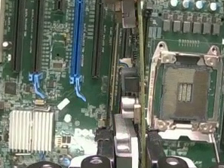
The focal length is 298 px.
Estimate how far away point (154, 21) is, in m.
0.307
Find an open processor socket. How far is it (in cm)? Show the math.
Position in the image: (181, 89)
Endpoints: (181, 137), (187, 53)
Size in the image = sqrt((187 - 181)**2 + (137 - 53)**2) = 84 px
Real size ~ 8.7 cm
Distance = focal length * real size / size in the image = 298 * 8.7 / 84 = 30.9 cm
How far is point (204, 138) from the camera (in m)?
0.305
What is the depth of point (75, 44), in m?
0.299
